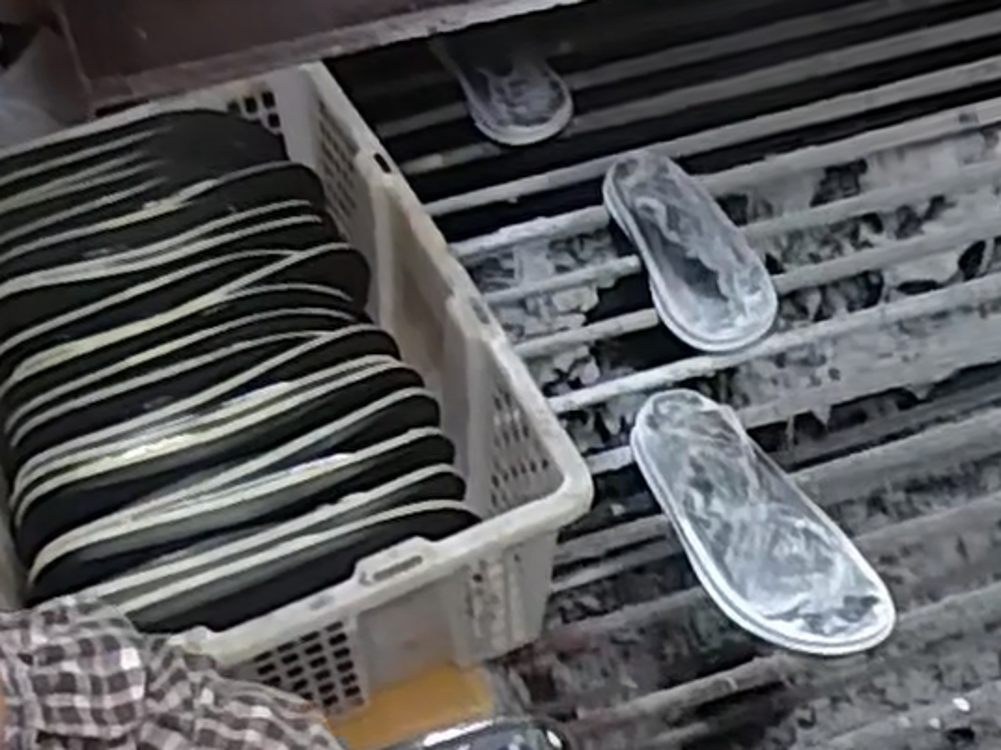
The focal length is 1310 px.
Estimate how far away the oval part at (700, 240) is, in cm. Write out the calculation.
Edge pixels: (643, 152), (741, 350)
Physical span ≈ 18.9 cm
Apparent span = sqrt((741 - 643)^2 + (350 - 152)^2) = 221 px
Distance = focal length * physical span / apparent span = 1310 * 18.9 / 221 = 112.0 cm
